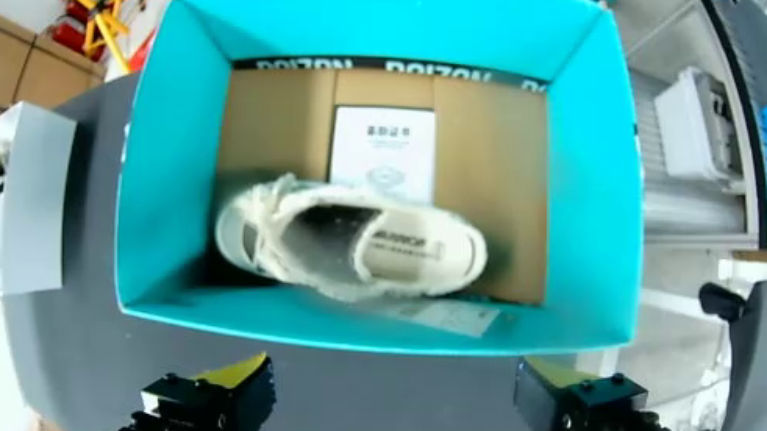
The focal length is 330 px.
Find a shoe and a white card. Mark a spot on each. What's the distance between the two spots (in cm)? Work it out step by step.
Shoe: at (385, 239), depth ~ 31.2 cm
White card: at (381, 146), depth ~ 34.5 cm
Gap in the image plane ~ 10.2 cm
Depth gap = 34.5 - 31.2 = 3.3 cm
Distance = sqrt(gap in the image plane**2 + depth gap**2) = sqrt(10.2**2 + 3.3**2) = 10.7 cm
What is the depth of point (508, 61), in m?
0.297
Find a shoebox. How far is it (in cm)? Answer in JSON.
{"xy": [246, 78], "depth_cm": 33.4}
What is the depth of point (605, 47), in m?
0.212
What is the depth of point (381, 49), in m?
0.299
